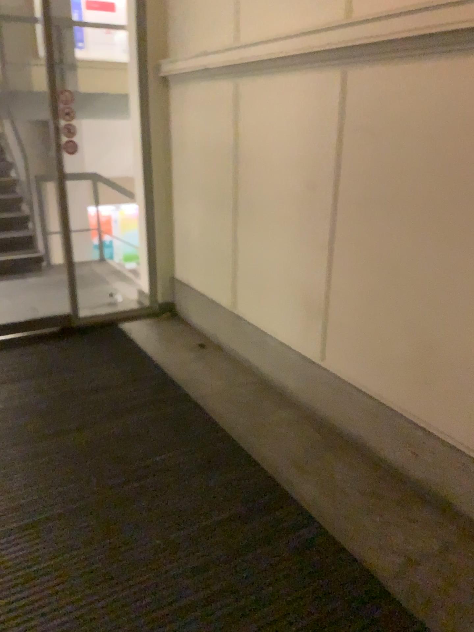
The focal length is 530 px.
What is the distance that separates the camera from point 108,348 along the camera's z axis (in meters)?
3.62

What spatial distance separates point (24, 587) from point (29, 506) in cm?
41

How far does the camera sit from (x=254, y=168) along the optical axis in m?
2.95

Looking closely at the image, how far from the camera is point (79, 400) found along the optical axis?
293 cm

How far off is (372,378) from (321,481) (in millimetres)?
508

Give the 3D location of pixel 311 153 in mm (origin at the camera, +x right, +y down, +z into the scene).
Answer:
(354, -735, 2496)

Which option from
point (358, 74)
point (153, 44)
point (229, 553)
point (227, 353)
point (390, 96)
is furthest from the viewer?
point (153, 44)

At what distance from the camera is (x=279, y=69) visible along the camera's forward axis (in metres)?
2.61

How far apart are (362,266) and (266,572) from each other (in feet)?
4.20

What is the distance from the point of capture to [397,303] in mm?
2168

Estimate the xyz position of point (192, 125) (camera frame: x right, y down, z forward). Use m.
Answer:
(-0.29, -1.22, 3.53)

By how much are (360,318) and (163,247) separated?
2284 millimetres

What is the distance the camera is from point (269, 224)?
2.91 m

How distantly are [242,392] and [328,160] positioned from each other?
1369 millimetres

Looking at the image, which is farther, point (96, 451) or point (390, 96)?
point (96, 451)

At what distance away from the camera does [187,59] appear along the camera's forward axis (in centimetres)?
335

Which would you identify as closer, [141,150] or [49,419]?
[49,419]

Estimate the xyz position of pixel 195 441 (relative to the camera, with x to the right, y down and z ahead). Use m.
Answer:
(-0.20, 0.64, 2.56)

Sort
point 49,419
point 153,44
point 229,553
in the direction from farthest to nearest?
point 153,44, point 49,419, point 229,553

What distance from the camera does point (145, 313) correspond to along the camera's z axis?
4227mm

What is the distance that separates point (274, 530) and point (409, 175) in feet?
4.71

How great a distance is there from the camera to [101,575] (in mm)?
1799

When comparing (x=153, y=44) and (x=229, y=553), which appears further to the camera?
(x=153, y=44)
